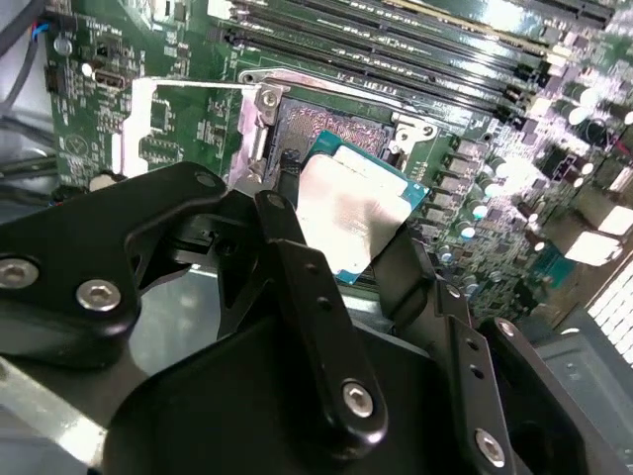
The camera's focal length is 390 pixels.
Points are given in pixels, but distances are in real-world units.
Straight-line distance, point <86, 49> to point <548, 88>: 21.4 centimetres.
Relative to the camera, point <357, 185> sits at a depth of 13.9 centimetres.
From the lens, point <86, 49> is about 18.4 centimetres away.
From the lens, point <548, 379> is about 9.6 centimetres away.
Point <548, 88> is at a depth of 17.4 centimetres.
